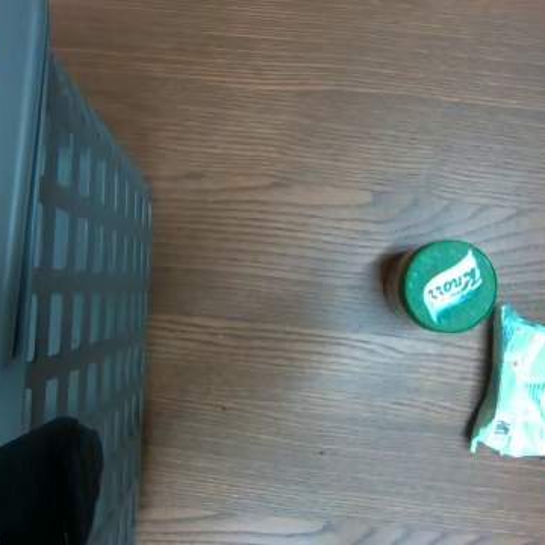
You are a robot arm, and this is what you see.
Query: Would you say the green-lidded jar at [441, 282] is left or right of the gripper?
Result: right
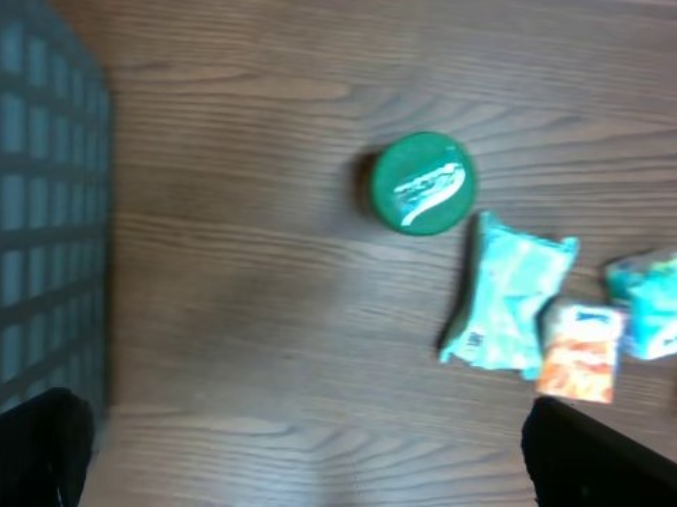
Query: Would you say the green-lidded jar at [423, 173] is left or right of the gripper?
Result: right
